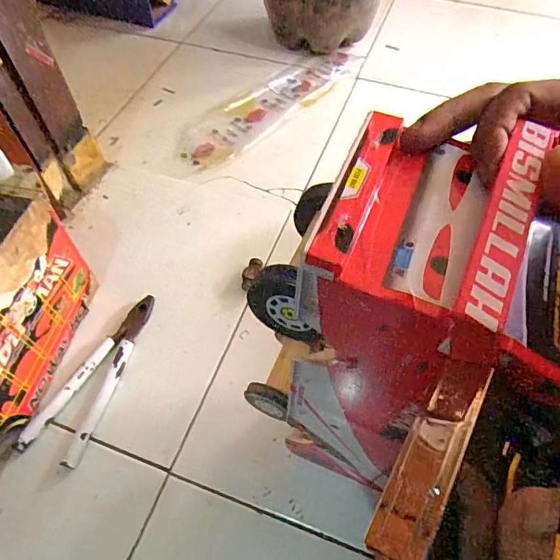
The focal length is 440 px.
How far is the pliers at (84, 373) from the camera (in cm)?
52.9
